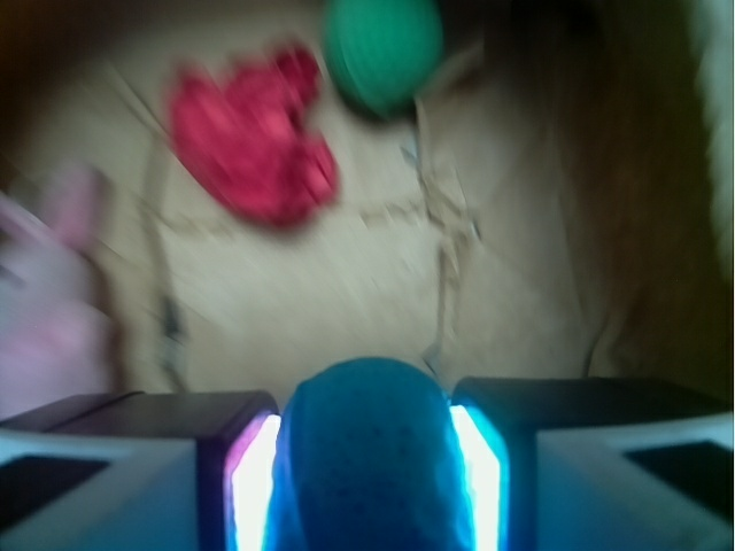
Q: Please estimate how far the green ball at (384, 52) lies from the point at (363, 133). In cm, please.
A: 3.5 centimetres.
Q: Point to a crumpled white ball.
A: No crumpled white ball visible.
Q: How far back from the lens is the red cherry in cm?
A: Not found.
